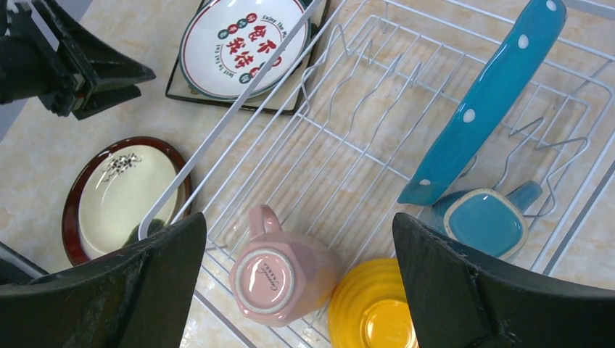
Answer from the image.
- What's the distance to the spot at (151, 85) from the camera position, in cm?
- Around 50.0 cm.
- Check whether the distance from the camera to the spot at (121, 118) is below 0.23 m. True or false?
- False.
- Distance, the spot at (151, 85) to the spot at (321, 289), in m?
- Around 0.426 m.
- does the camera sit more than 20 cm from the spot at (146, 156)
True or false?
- True.
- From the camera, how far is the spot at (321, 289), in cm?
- Around 27.0 cm.
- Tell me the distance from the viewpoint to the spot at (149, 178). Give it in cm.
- Around 43.1 cm.
